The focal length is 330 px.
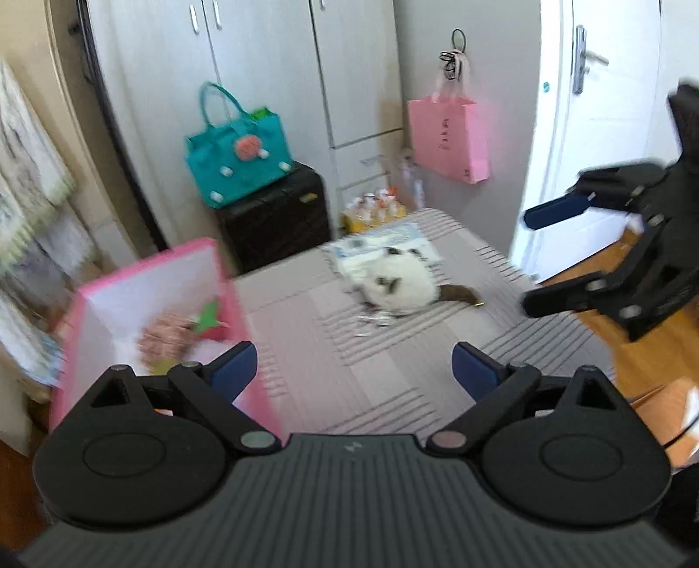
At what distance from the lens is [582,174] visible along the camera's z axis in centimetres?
20.0

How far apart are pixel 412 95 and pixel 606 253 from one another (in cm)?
126.4

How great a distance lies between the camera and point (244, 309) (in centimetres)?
42.3

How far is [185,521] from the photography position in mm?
33

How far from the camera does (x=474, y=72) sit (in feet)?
2.716

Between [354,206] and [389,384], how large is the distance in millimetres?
1139

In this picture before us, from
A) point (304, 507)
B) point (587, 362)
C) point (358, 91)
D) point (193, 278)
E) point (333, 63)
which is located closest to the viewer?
point (304, 507)

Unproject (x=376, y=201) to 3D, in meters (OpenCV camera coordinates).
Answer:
(0.106, -0.295, 1.389)

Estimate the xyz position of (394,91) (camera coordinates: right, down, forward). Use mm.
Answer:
(172, -727, 1181)

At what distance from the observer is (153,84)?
73.1 centimetres

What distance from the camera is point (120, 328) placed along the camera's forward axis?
0.366m

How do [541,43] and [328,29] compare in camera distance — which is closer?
[541,43]

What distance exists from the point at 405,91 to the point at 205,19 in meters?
0.826

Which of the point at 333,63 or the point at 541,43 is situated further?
the point at 333,63

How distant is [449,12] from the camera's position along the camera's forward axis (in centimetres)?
78.2

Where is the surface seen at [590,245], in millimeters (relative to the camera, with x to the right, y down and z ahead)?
(1131, -116, 1247)

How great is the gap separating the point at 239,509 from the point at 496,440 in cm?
5.1

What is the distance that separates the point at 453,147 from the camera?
3.203 ft

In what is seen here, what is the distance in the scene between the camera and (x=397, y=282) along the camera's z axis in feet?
1.186

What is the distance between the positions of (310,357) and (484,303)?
225mm

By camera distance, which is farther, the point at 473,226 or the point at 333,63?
the point at 473,226

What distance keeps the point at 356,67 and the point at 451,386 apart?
113.9 cm

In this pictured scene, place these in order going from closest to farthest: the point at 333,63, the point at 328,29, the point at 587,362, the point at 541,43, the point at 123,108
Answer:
the point at 587,362
the point at 541,43
the point at 123,108
the point at 328,29
the point at 333,63
